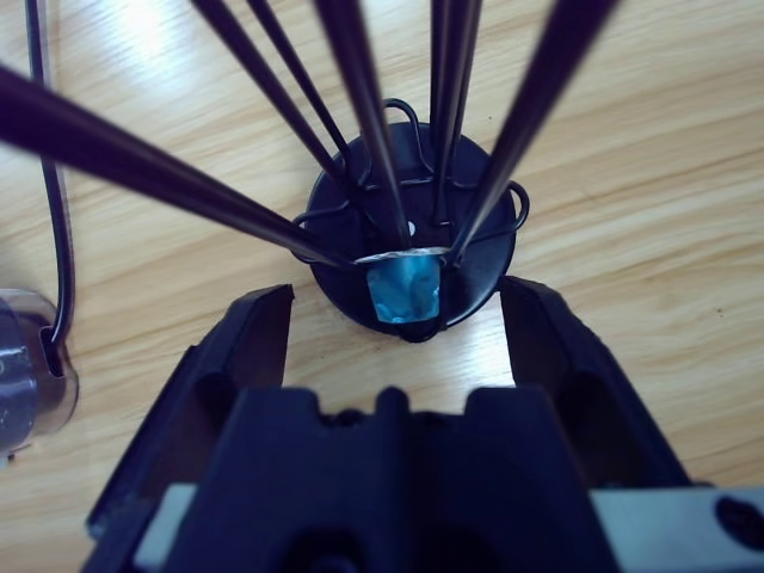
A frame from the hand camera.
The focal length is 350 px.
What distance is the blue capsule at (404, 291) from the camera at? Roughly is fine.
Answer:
About 12 centimetres.
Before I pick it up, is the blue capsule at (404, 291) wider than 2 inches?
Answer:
nope
